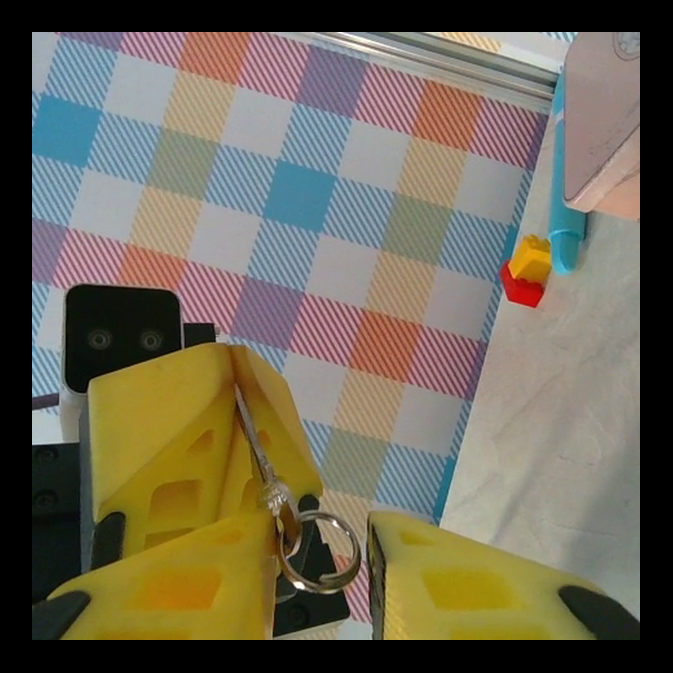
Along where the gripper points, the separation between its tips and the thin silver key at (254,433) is 16 mm.
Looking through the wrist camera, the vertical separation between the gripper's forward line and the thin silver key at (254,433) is 11 mm up.
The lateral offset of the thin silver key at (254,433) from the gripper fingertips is 13 mm to the left.
